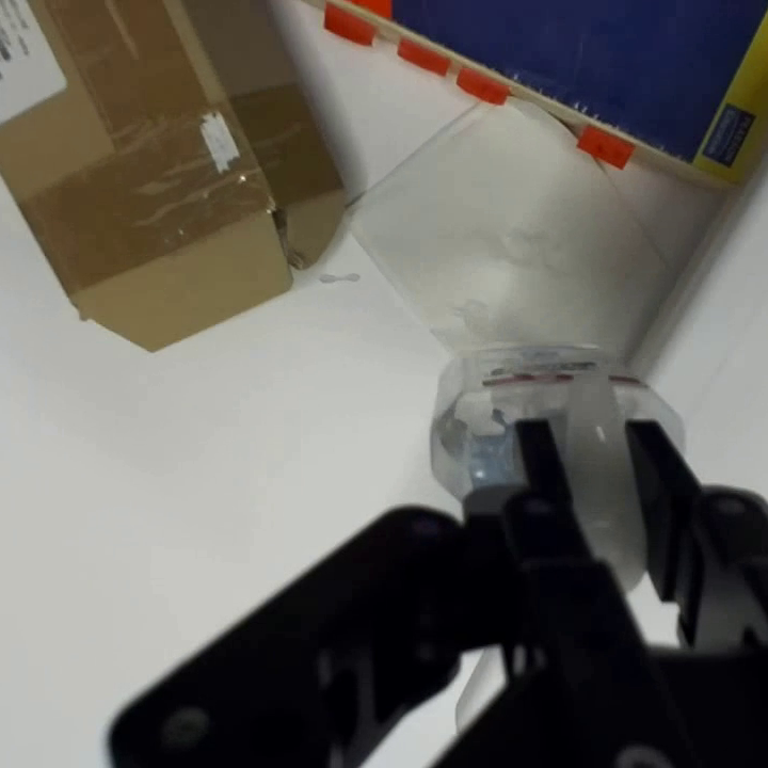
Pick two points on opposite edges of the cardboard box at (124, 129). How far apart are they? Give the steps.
True span: about 14.4 cm
Opposite edges: (12, 191), (283, 44)
Span in pixels = sqrt((283 - 12)^2 + (191 - 44)^2) = 308 px
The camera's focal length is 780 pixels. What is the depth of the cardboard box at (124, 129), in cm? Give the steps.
Distance = focal length * true span / span in pixels = 780 * 14.4 / 308 = 36.5 cm
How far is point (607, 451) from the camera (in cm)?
16.4
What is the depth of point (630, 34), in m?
0.35
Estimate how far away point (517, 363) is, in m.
0.20
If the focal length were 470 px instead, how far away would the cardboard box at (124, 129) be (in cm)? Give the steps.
Distance = focal length * true span / span in pixels = 470 * 14.4 / 308 = 22.0 cm
